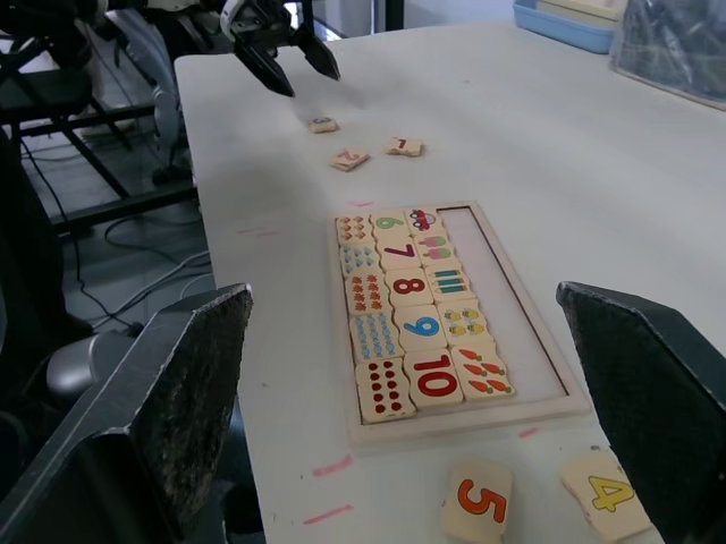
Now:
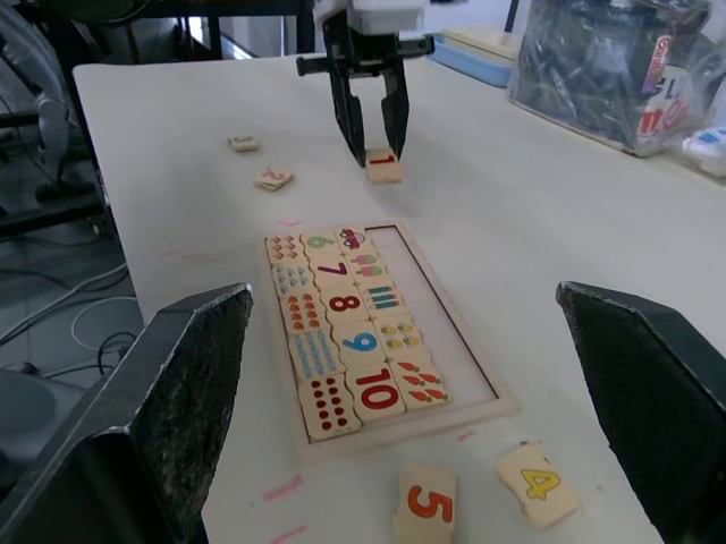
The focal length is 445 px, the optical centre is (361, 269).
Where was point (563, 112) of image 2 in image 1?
[675, 77]
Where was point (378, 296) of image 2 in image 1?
[444, 279]
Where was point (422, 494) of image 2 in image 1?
[474, 490]
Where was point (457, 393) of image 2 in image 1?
[522, 387]
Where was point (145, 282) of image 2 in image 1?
[222, 260]
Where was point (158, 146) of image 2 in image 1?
[242, 130]
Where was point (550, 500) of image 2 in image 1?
[620, 513]
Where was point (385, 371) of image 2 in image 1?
[445, 357]
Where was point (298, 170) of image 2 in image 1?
[374, 150]
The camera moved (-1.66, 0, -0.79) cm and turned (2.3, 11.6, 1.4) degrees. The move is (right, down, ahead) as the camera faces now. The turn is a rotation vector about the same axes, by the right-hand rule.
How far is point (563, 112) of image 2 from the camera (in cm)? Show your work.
In image 1: (675, 77)
Lens distortion: too large to triangulate
Estimated depth ≈ 60.3 cm
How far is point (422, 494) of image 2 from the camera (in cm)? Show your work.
In image 1: (474, 490)
Lens distortion: small
Corrected for the turn = (474, 490) rotated by (-2.3, -11.6, -1.4) degrees = (388, 504)
Shift in x = 388 - 422 = -34 px
Pixels from centre = 388 - 361 = 27 px
Depth = (focal length × move right - pixels from centre × move ahead) / shift = (445 × (-1.66) - 27 × (-0.79)) / (-34) = (-738.7 - (-21.33)) / (-34) = -717.37 / (-34) = 21.1 cm
